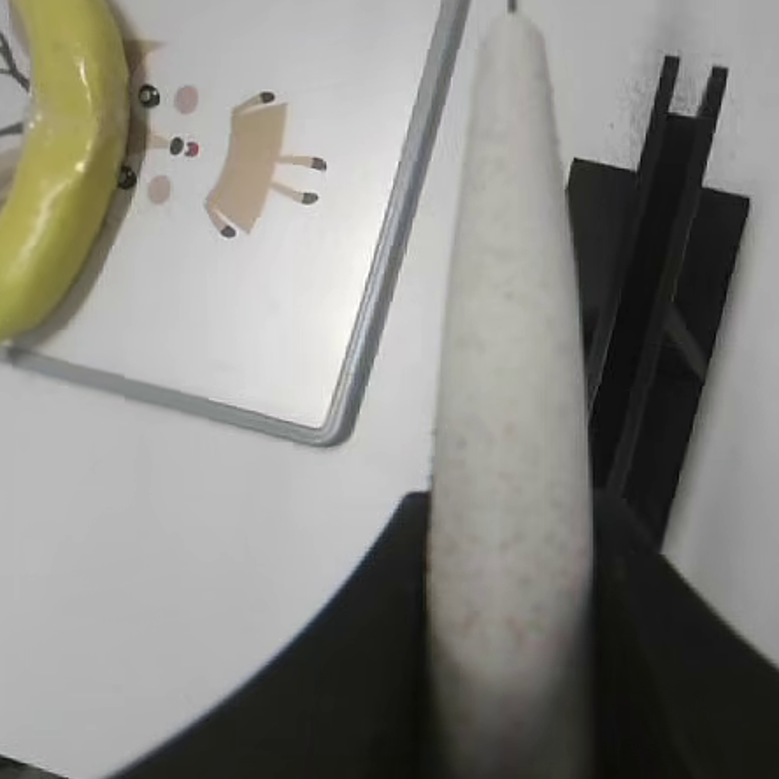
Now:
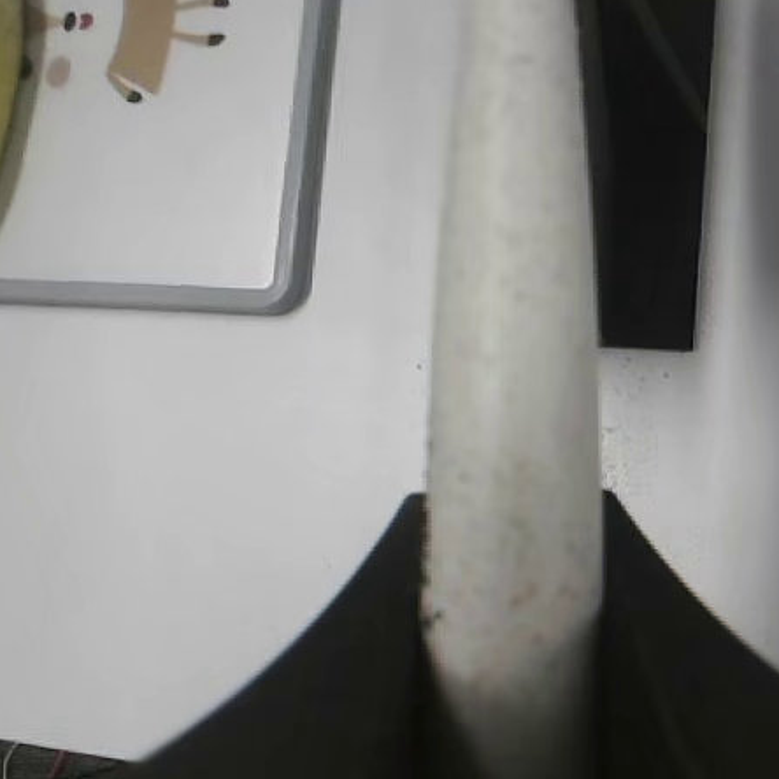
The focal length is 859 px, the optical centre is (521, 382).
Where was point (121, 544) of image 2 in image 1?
[149, 617]
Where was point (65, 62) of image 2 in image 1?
[167, 182]
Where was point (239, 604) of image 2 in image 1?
hidden
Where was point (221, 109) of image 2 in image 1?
[304, 262]
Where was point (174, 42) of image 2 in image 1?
[271, 192]
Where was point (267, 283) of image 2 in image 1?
[319, 422]
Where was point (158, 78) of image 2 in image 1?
[253, 220]
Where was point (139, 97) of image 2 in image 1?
[233, 233]
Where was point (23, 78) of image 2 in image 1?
[124, 184]
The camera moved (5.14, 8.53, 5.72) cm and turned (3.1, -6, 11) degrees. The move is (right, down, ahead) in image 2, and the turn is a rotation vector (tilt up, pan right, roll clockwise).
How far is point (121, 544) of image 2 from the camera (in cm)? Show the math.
Same point in image 1: (149, 617)
Lens distortion: small
With the camera's turn undone = (149, 617) rotated by (-3.1, 6, -11) degrees = (300, 716)
Parallax in x = 300 - 121 = 179 px
Pixels from centre = 300 - 521 = -221 px
Depth = (focal length * move right - pixels from centre * move ahead) / parallax = (859 * 5.14 - (-221) * 5.72) / 179 = (4415.26 - (-1264.12)) / 179 = 5679.38 / 179 = 31.7 cm
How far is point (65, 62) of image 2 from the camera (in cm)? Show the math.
Same point in image 1: (167, 182)
Lens distortion: small
With the camera's turn undone = (167, 182) rotated by (-3.1, 6, -11) degrees = (245, 296)
Parallax in y = 296 - 62 = 234 px
Pixels from centre = 296 - 382 = -86 px
Depth = (focal length * move down - pixels from centre * move ahead) / parallax = (859 * 8.53 - (-86) * 5.72) / 234 = (7327.27 - (-491.92)) / 234 = 7819.19 / 234 = 33.4 cm
